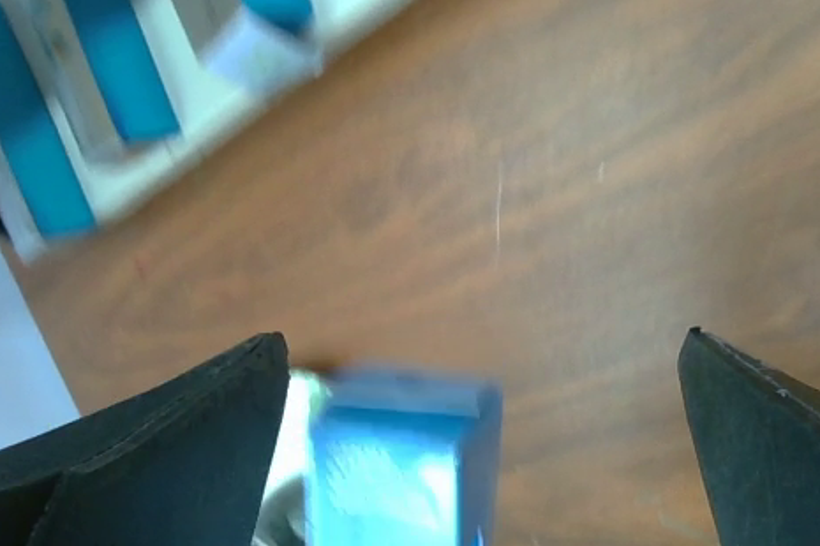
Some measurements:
how far the light blue toothpaste box @ (x=406, y=446) from gripper fingers roughly 2.8 cm
